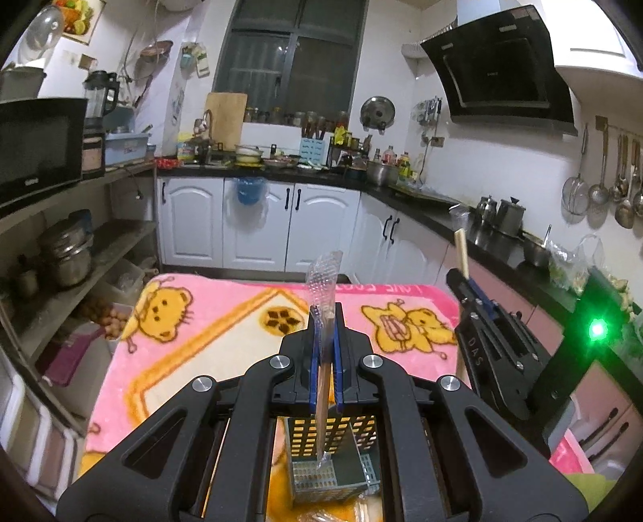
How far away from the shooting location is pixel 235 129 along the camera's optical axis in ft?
5.31

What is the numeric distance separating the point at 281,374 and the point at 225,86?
2232 millimetres

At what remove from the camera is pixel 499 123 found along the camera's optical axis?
3.202 feet

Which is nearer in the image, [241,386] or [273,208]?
[241,386]

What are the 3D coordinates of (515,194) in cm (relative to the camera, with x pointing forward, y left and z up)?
(94.3, -98.2, 30.8)

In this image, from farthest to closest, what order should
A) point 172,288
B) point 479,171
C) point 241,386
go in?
point 479,171, point 172,288, point 241,386

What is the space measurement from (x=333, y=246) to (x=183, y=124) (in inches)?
59.16

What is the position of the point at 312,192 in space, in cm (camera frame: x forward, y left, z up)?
(143.6, 5.0, 37.1)

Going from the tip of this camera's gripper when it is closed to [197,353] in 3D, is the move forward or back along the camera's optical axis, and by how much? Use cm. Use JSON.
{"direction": "forward", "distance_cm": 22.7}

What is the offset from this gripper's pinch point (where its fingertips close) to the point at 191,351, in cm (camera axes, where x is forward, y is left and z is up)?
(22.8, 22.1, -12.9)

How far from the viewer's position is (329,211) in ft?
4.92

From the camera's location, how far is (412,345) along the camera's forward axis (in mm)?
459

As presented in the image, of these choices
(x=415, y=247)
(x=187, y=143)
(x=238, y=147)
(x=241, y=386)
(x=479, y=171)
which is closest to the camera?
(x=241, y=386)

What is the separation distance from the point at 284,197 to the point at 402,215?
2.276 ft

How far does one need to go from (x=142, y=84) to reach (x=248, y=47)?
0.98 metres

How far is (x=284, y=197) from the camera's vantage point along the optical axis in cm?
141.0

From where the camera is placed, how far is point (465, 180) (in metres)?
1.30

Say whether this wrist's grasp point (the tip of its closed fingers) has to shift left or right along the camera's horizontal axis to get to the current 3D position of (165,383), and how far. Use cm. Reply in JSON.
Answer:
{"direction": "left", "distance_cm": 23.7}

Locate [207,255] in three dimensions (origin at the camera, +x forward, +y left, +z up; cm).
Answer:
(146.4, 72.2, 0.3)

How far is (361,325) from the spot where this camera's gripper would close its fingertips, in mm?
399

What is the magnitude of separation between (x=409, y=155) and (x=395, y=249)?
113.1 centimetres

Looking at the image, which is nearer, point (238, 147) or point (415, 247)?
point (415, 247)

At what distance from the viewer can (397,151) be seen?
6.316 ft

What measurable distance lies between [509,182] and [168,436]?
1449 mm

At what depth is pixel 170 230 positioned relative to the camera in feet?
4.36

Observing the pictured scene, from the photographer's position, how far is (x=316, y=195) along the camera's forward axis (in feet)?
4.74

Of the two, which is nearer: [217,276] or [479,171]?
[479,171]
